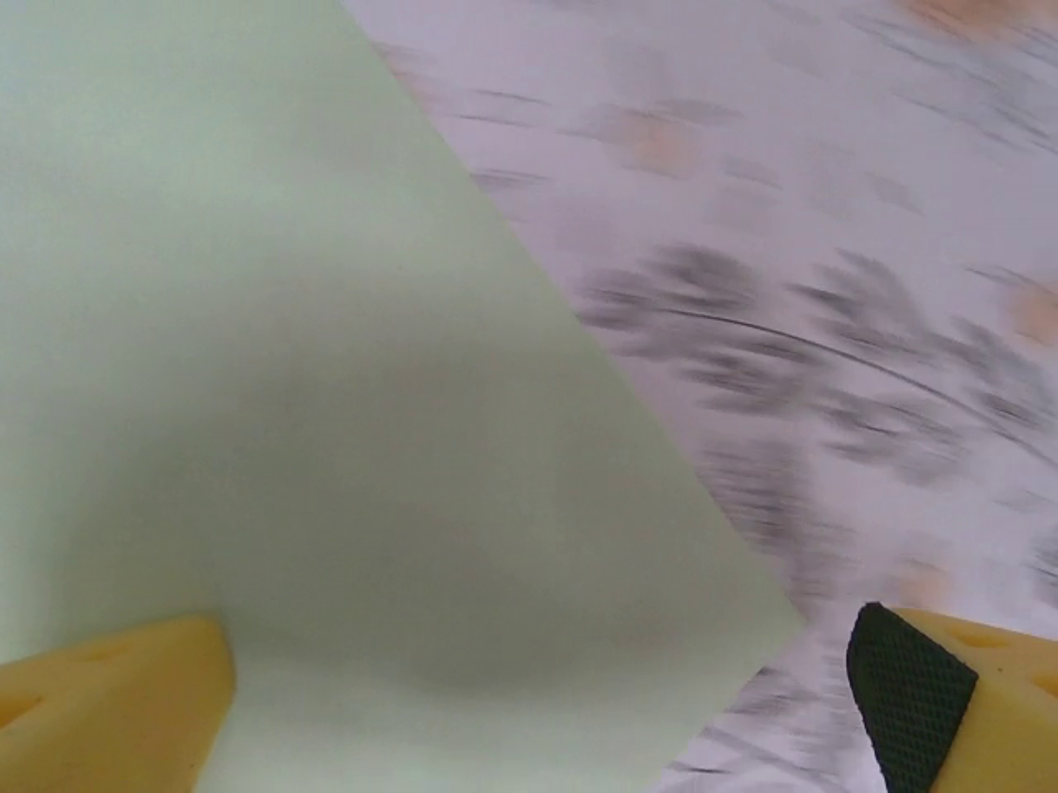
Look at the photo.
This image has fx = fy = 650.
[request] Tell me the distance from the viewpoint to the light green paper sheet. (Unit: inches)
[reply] That's 3.6 inches.
